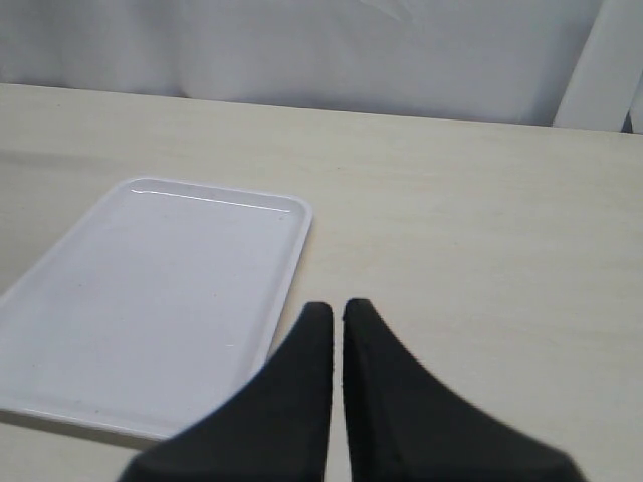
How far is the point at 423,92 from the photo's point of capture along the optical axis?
0.650 m

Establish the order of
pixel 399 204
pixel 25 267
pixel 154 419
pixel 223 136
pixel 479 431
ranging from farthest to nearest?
pixel 223 136
pixel 399 204
pixel 25 267
pixel 154 419
pixel 479 431

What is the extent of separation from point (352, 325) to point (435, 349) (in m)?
0.265

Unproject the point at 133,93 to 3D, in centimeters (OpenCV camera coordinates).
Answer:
(-26.4, -18.0, 70.4)

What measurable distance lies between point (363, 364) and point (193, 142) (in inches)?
21.06

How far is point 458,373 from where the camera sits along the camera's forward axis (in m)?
0.332

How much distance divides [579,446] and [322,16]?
1.699 feet

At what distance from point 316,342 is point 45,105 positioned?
68.2 centimetres

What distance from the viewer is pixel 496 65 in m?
0.618

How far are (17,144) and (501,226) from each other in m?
0.528

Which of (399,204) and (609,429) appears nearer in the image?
(609,429)

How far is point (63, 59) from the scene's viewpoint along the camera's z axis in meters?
0.685

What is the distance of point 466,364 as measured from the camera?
33.9cm

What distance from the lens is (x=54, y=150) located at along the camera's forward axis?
55.5cm

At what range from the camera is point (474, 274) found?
412mm

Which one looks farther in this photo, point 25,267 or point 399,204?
point 399,204

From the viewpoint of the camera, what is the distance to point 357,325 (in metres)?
0.101

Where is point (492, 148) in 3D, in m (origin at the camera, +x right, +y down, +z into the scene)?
(0.209, -0.089, 0.601)

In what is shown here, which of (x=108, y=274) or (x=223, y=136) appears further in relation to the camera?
(x=223, y=136)

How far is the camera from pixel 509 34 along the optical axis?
1.950ft

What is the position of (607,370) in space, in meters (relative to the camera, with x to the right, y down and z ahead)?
(0.195, 0.101, 0.340)

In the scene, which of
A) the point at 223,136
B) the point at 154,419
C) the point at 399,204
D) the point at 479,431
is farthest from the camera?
the point at 223,136

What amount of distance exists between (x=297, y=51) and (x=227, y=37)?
3.62 inches
